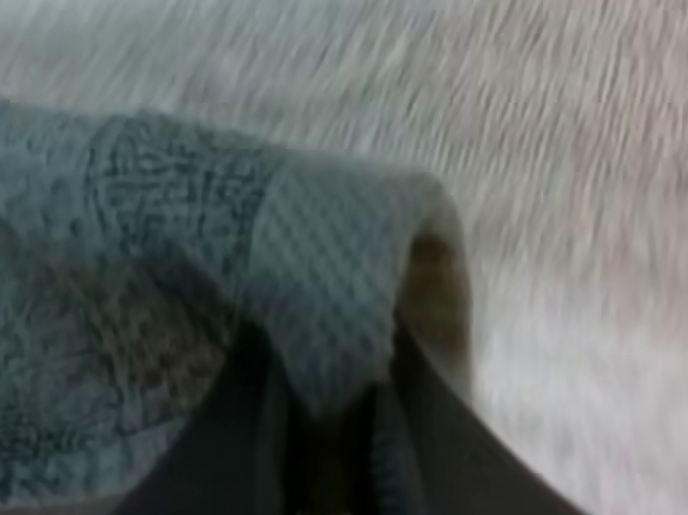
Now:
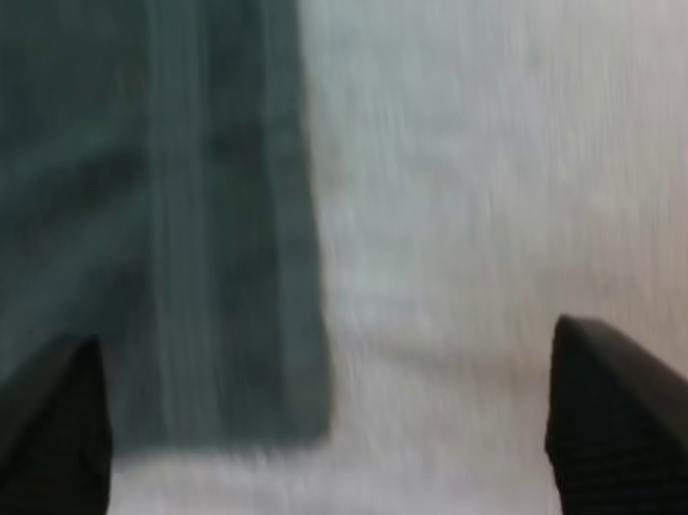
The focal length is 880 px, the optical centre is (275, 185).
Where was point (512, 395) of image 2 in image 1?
out of view
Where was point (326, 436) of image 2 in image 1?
out of view
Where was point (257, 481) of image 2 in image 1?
out of view
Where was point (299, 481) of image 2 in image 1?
out of view
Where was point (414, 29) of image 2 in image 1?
out of view
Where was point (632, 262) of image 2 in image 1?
out of view
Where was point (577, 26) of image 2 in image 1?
out of view
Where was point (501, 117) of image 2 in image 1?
out of view
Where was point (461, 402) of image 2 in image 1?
out of view
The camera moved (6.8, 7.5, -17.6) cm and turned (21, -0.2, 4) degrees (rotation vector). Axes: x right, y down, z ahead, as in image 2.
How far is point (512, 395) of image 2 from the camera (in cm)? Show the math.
Same point in image 1: out of view, so can't triangulate
Depth ≈ 35.6 cm
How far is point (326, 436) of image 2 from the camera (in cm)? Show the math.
Same point in image 1: out of view, so can't triangulate
Depth ≈ 36.2 cm
